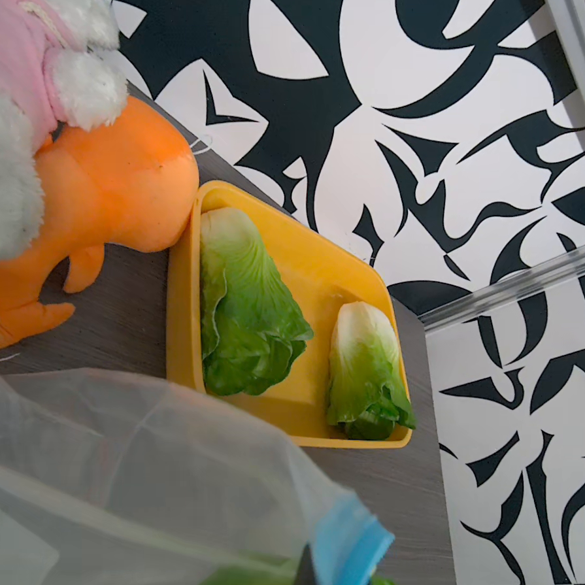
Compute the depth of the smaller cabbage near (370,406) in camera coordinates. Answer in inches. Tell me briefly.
The smaller cabbage near (370,406) sits 19.9 inches from the camera.
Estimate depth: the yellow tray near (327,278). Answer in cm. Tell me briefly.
The z-distance from the camera to the yellow tray near (327,278) is 61.9 centimetres.
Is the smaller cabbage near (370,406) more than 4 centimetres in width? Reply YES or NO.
YES.
